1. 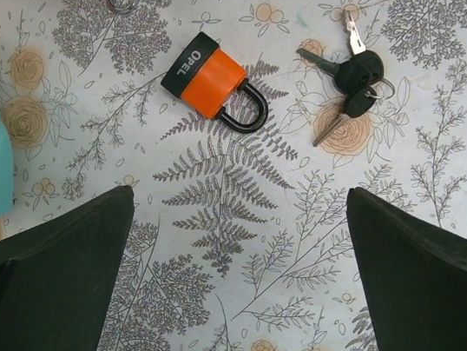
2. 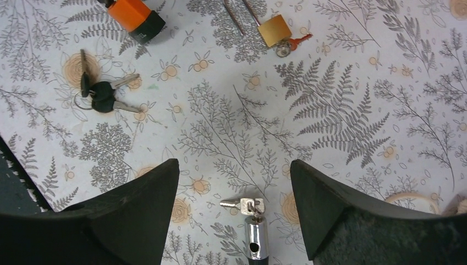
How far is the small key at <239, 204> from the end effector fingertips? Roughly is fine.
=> 13 cm
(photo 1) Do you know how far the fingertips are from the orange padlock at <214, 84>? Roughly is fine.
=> 12 cm
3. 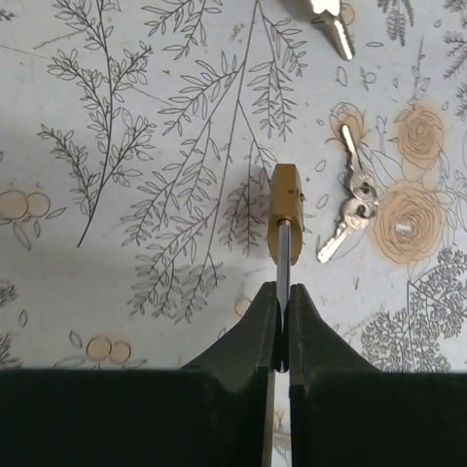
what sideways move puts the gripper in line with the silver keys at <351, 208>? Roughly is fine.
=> right 3 cm
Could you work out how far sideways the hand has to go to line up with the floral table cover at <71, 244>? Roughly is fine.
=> left 8 cm
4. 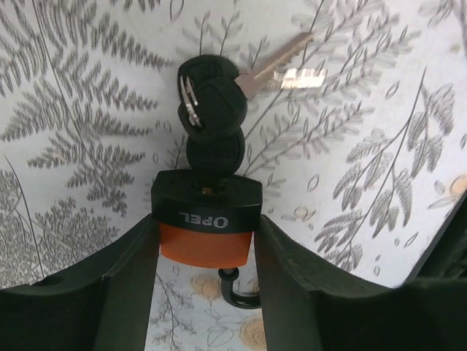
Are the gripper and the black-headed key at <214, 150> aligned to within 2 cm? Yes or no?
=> no
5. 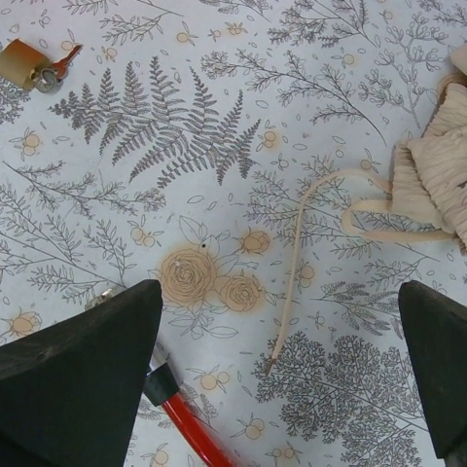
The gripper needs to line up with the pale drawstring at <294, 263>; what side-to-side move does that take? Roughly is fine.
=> right 1 cm
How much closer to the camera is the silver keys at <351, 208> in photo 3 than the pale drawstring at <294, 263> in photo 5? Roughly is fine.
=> 12 cm
